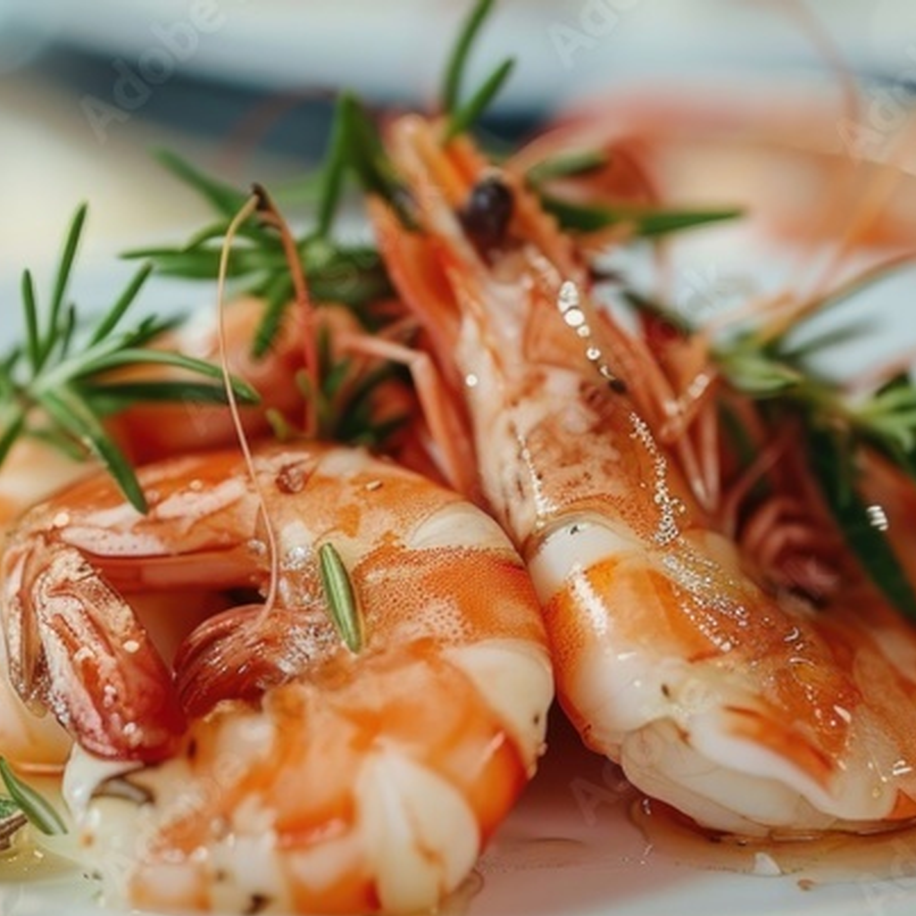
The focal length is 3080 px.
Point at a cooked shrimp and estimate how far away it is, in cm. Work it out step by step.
Location: (658, 555)
Edge pixels: (392, 132), (876, 821)
Span in the image = √((876 − 392)² + (821 − 132)²) = 842 px
Physical span ≈ 8.4 cm
Distance from the camera = focal length × physical span / span in the image = 3080 × 8.4 / 842 = 30.7 cm
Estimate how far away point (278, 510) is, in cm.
30.7
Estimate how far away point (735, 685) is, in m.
0.29
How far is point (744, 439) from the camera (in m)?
0.34
